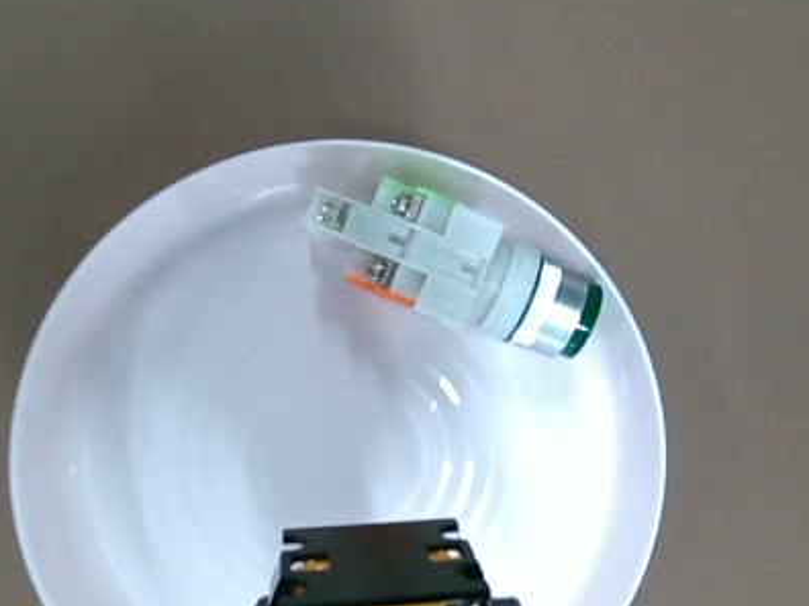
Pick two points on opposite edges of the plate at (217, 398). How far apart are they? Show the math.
Actual size ~ 18.1 cm
Edge pixels: (11, 442), (656, 389)
Apparent size = sqrt((656 - 11)**2 + (442 - 389)**2) = 647 px
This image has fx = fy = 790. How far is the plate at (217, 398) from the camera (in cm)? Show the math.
Depth = focal length * actual size / apparent size = 790 * 18.1 / 647 = 22.1 cm
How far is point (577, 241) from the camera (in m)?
0.22
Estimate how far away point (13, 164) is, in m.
0.23
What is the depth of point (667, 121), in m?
0.24
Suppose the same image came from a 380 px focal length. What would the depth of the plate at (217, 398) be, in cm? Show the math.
Depth = focal length * actual size / apparent size = 380 * 18.1 / 647 = 10.6 cm
